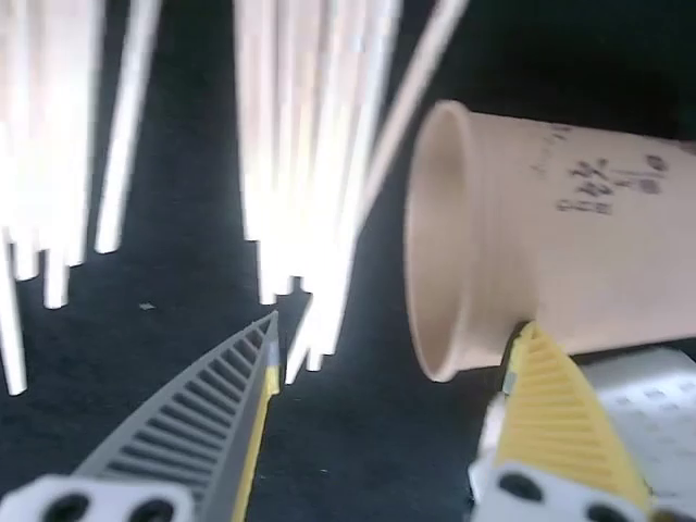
Are the camera and the point at 271,128 separated by more than 8.2 centimetres? Reply YES or NO. Answer: YES
Can you tell me which is farther away, the point at 285,448 or the point at 482,77? Answer: point at 285,448
Depth reading at the point at 70,223, in cm? Number only. Answer: 18.3
How far is the point at 70,223 away from the point at 271,128, in cm? Number only. Answer: 8.4
Quick one: the point at 350,150 nearer the lens than the point at 154,382? Reply YES or NO. Answer: YES
